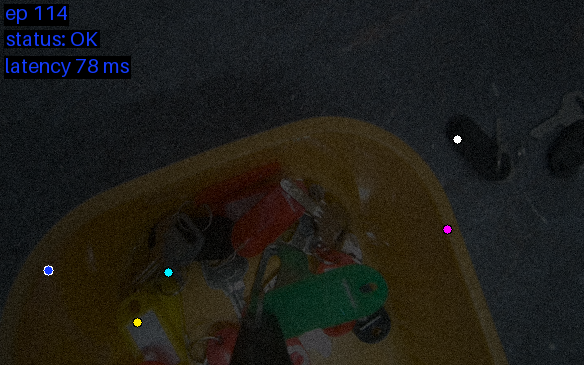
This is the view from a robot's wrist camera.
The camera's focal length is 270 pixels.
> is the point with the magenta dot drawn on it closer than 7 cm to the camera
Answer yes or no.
no
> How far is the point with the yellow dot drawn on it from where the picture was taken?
around 13.3 cm
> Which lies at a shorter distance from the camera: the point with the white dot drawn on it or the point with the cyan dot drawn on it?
the point with the cyan dot drawn on it
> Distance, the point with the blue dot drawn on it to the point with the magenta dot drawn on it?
around 14.4 cm
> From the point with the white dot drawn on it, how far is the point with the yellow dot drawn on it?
around 21.8 cm
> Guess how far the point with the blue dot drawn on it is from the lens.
around 8.2 cm
